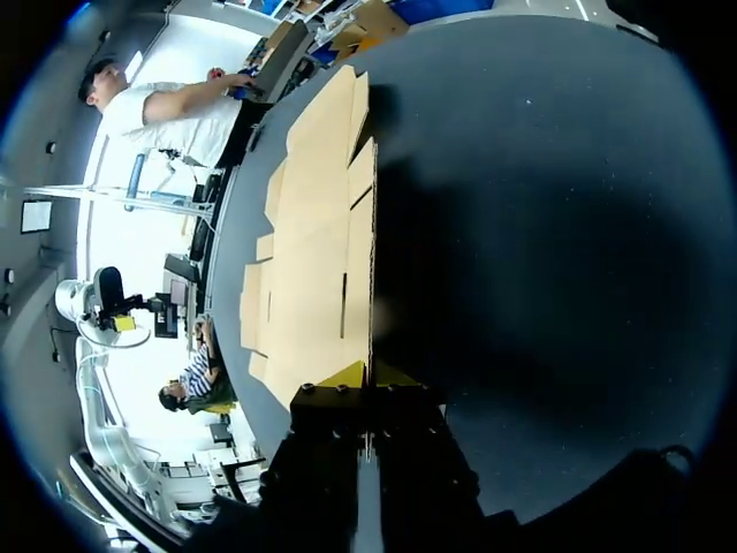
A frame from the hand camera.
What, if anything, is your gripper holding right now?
My gripper is holding the edge of a flat piece of brown cardboard.
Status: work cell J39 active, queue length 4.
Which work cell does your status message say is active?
The active work cell is J39.
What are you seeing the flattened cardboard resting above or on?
A dark grey surface
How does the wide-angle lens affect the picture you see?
The view is strongly curved like a fisheye, with dark corners around a round image.
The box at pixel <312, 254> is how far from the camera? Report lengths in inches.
Somewhere near 8.7 inches.
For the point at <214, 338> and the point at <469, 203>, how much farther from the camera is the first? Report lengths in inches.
It's 59.3 inches farther away.
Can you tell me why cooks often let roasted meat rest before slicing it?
Resting helps the meat hold on to its juices when it is cut.
